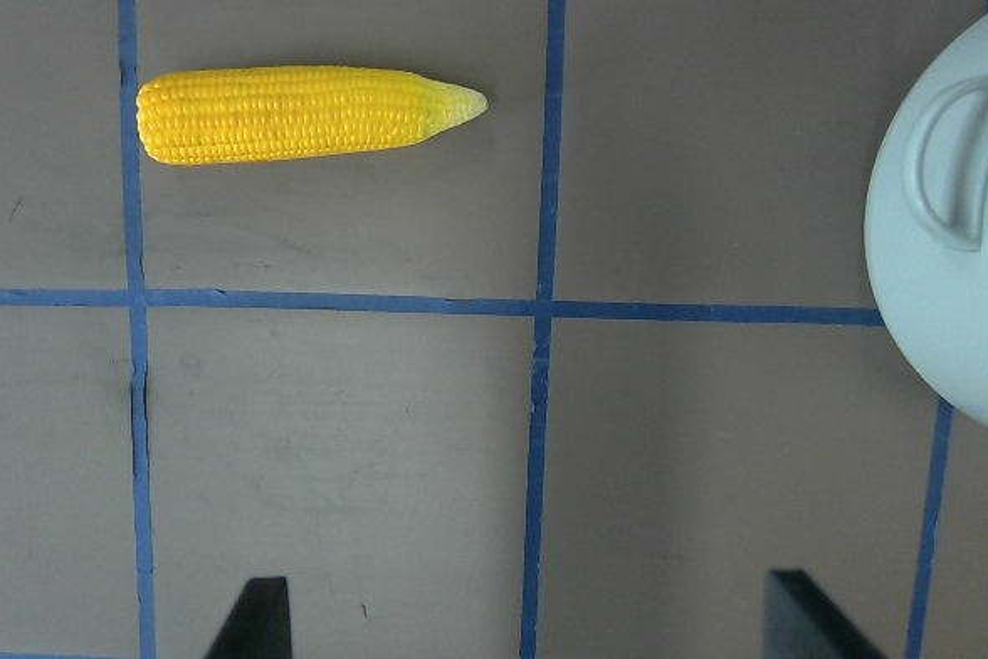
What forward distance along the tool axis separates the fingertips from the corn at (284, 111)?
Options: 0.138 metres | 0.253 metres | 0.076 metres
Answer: 0.253 metres
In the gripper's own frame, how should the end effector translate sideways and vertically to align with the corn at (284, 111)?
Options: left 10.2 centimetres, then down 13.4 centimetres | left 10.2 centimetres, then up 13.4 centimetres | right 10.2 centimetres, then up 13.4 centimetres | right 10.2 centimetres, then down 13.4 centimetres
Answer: left 10.2 centimetres, then up 13.4 centimetres
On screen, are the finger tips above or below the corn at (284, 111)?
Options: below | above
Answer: below
